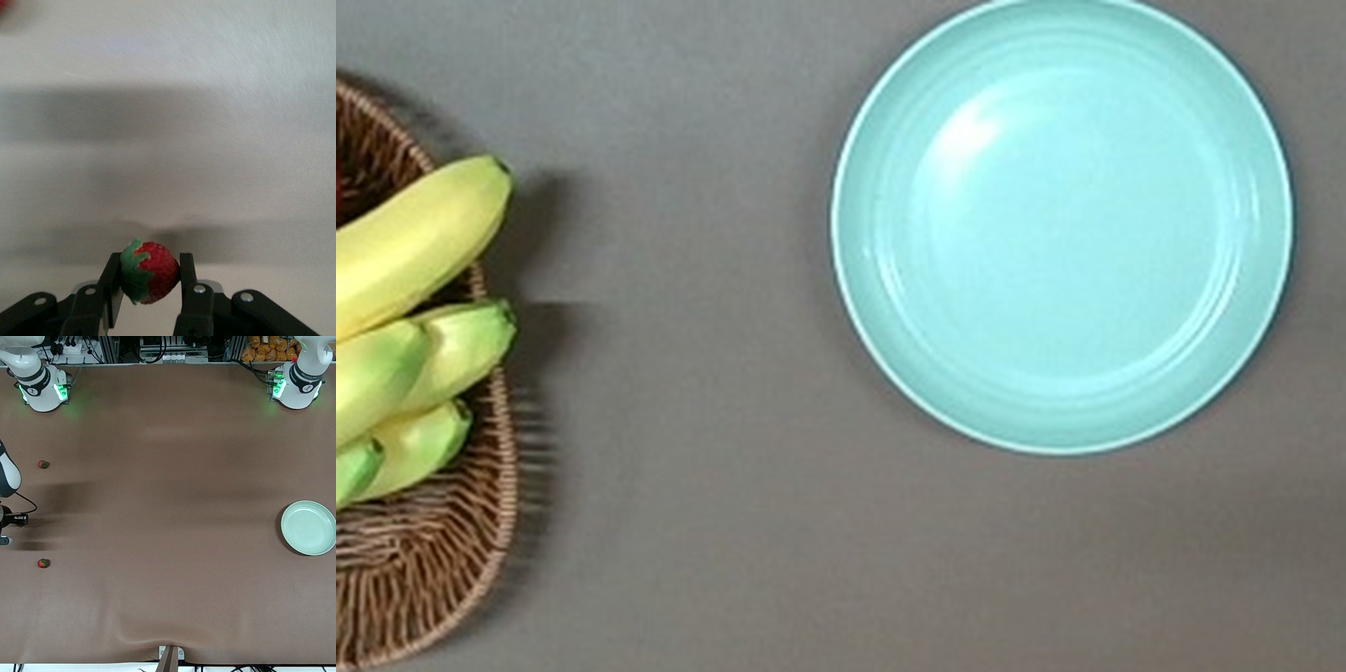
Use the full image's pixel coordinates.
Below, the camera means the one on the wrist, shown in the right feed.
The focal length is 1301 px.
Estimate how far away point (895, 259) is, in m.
0.575
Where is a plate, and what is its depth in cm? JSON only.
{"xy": [1063, 221], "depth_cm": 57.6}
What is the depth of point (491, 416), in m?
0.580
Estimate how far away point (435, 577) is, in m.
0.608
